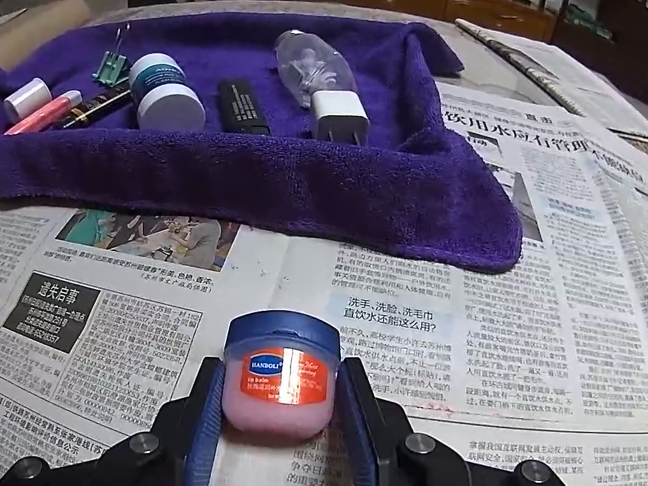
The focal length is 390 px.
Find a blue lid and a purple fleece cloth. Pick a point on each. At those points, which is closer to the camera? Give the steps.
Blue lid: pixel (290, 325), depth ≈ 11.6 cm
Purple fleece cloth: pixel (413, 193), depth ≈ 14.8 cm
Depths: 11.6 < 14.8
Closer to the camera: blue lid
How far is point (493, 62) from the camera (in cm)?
33.2
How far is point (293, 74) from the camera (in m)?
0.233
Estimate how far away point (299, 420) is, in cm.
10.5
